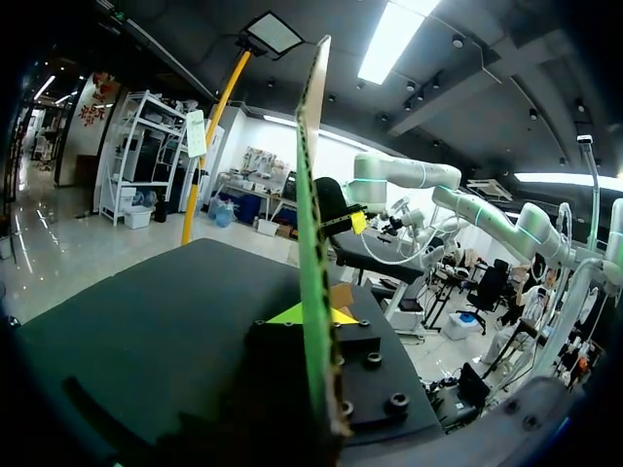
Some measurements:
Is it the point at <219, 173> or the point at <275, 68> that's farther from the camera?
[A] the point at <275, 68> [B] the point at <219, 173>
B
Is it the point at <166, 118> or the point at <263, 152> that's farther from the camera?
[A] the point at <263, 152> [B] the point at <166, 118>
A
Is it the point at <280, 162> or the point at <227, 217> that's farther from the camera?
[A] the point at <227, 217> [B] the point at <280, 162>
B
